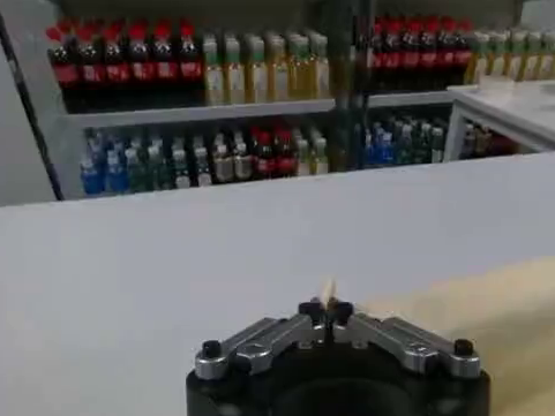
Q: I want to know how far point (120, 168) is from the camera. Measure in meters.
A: Roughly 1.30 meters.
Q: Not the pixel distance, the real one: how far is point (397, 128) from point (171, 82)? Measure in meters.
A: Roughly 0.84 meters.
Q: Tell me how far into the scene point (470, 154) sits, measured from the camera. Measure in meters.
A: Roughly 1.50 meters.
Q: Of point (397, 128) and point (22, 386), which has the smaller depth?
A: Point (22, 386).
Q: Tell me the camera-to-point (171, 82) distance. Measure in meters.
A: Roughly 1.24 meters.
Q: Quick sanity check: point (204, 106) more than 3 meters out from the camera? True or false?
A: False.
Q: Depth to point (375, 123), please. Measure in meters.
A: Roughly 1.53 meters.
